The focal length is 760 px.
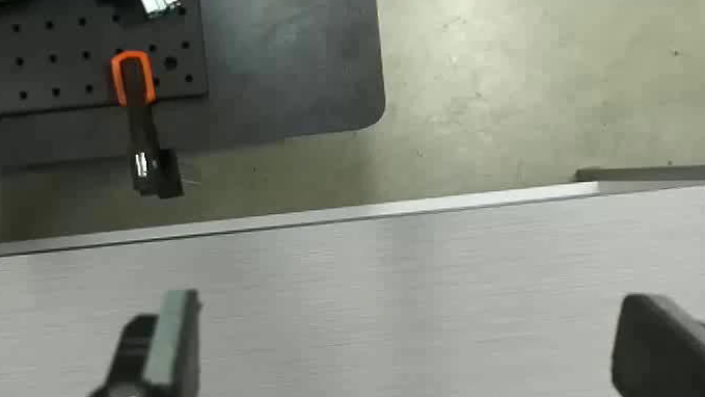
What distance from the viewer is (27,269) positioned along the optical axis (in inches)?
26.43

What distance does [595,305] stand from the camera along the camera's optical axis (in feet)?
2.410

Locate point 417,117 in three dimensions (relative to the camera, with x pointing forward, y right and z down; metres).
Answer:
(1.571, 0.128, -0.161)

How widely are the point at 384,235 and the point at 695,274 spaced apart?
0.290m

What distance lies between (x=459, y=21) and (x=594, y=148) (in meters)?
0.374

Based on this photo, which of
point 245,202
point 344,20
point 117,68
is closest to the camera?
point 117,68

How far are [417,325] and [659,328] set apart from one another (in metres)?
0.571

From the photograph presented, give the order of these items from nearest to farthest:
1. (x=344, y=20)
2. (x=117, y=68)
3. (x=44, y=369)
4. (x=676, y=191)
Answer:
(x=117, y=68)
(x=344, y=20)
(x=44, y=369)
(x=676, y=191)

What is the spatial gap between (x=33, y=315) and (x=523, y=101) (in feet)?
3.812

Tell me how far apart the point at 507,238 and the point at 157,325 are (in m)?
0.610

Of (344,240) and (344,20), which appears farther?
(344,240)

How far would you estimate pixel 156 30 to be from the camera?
1.878 feet

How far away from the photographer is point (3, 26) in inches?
22.00

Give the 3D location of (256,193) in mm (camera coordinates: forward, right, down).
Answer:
(1528, -194, -9)

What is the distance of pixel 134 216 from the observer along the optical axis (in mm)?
1497

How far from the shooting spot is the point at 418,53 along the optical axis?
157.1cm

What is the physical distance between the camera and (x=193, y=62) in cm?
57.7

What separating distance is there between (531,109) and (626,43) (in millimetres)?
231

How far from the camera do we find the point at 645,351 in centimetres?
15.7

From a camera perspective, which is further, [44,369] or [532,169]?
[532,169]

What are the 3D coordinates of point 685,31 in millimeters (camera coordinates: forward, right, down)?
(1637, 660, -331)

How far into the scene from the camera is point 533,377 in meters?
0.729

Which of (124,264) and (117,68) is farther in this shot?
(124,264)
